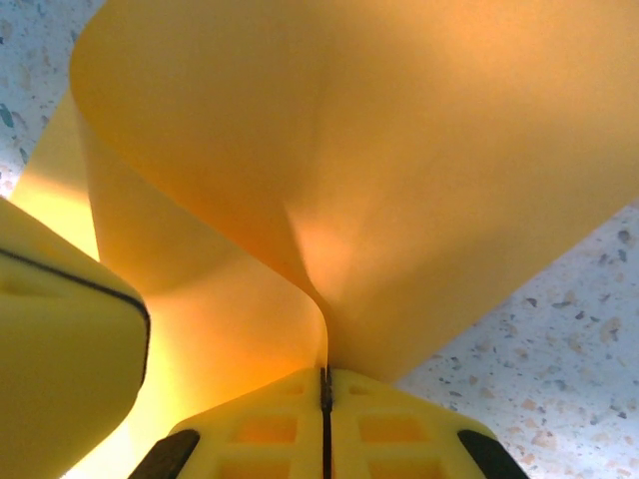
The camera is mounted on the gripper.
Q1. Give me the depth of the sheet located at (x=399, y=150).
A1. 0.076 m.

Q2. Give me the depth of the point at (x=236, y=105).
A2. 0.079 m.

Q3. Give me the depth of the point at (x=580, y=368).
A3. 0.082 m.

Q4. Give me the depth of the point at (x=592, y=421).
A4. 0.085 m.

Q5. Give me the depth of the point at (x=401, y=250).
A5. 0.082 m.

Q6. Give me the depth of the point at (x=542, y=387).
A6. 0.085 m.

